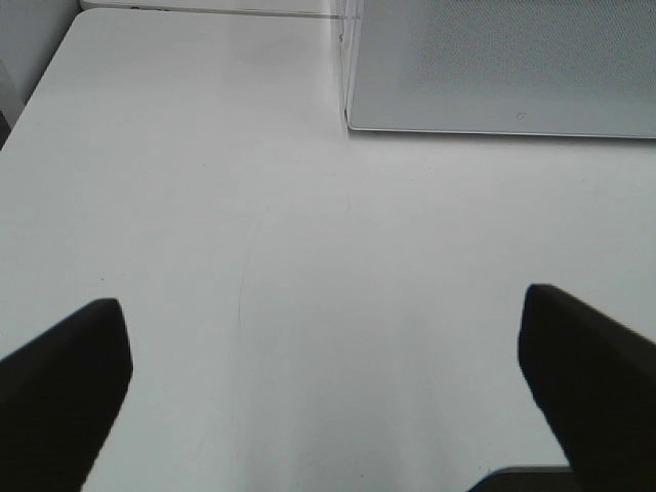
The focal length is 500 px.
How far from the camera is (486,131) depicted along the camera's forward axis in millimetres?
536

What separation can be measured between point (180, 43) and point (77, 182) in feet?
0.821

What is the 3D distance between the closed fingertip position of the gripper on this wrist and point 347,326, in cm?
28.5

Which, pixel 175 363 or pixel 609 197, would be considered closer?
pixel 175 363

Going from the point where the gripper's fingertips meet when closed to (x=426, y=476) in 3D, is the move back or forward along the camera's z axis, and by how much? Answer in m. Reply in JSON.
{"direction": "forward", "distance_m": 0.215}

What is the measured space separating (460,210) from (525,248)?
67mm

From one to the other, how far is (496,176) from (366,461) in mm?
310

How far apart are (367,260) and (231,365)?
0.145 metres

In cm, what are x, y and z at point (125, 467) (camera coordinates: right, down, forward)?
(-12.9, 15.7, 32.9)

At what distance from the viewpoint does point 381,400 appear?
36.5cm

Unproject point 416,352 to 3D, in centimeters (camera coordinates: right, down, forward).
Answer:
(7.0, 9.9, 39.0)

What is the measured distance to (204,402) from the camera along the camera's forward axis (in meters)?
0.357

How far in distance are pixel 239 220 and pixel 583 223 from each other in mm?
324

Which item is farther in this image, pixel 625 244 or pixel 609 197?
pixel 609 197

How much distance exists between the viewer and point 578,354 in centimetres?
10.1

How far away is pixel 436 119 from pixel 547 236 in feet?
0.520

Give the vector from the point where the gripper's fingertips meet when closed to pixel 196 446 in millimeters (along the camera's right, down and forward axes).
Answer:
(-86, 116, 218)

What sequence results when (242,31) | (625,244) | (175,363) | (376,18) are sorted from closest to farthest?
1. (175,363)
2. (376,18)
3. (625,244)
4. (242,31)

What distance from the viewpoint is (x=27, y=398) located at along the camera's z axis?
8.0 cm

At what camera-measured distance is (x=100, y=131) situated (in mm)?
528

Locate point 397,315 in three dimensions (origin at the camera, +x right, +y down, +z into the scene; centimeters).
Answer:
(5.8, 7.4, 41.0)

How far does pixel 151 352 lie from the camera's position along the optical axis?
1.243 feet

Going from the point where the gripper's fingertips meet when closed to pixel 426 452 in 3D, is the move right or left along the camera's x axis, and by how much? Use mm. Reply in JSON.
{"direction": "right", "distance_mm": 68}

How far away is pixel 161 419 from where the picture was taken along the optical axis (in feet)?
1.143

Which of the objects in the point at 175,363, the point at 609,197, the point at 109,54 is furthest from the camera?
the point at 109,54

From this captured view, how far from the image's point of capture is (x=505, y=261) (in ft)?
1.475

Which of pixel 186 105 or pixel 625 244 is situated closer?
pixel 625 244
